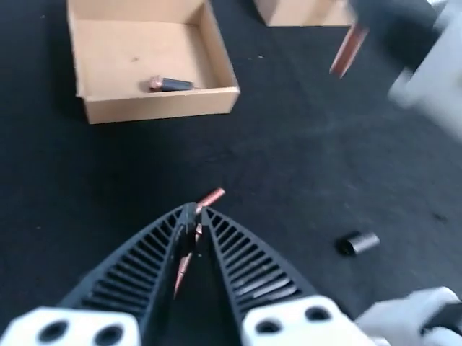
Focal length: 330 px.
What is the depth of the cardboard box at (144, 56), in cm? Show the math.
Physical span ≈ 16.5 cm
Endpoints: (74, 62), (225, 50)
Apparent span = √((225 − 74)² + (62 − 50)²) = 151 px
Depth = focal length × physical span ÷ apparent span = 330 × 16.5 ÷ 151 = 36.1 cm
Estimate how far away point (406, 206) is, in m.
0.378
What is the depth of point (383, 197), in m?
0.377
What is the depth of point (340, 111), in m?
0.426
